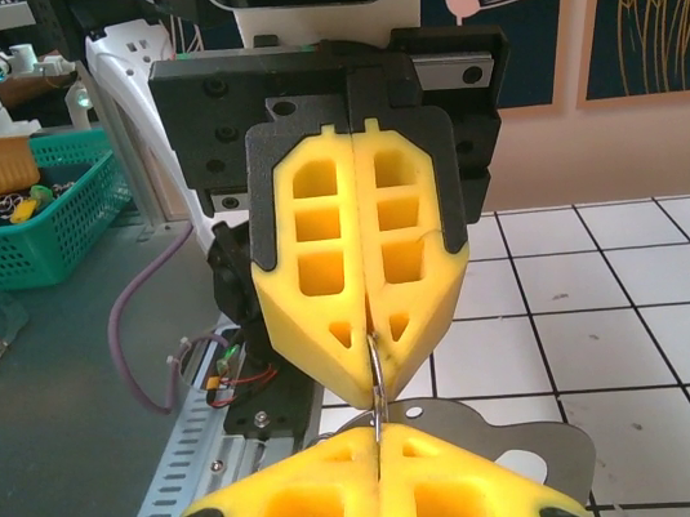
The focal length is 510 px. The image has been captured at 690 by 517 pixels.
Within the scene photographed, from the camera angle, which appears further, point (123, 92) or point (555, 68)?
point (555, 68)

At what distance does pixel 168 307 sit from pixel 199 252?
0.382 feet

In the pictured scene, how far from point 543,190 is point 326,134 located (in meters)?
0.648

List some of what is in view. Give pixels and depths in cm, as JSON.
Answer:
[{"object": "green basket", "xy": [32, 209], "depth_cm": 62.9}]

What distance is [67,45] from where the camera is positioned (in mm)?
415

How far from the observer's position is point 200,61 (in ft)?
0.464

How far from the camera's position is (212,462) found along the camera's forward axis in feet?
1.346

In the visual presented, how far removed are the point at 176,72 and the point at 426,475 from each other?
118 mm

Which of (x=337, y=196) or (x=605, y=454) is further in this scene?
(x=605, y=454)

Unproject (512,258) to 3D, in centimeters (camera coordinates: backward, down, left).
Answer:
(-57.5, 0.0, -19.2)

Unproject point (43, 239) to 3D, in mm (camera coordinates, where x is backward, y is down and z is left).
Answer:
(-620, -23, 360)

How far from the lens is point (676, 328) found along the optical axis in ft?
1.473

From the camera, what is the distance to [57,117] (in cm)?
126.7

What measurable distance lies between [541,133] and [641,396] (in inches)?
15.56

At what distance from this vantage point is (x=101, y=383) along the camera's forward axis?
0.508 meters

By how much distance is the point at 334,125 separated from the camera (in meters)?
0.133

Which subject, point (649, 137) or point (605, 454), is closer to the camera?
point (605, 454)

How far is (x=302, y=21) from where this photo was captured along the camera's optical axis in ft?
0.491
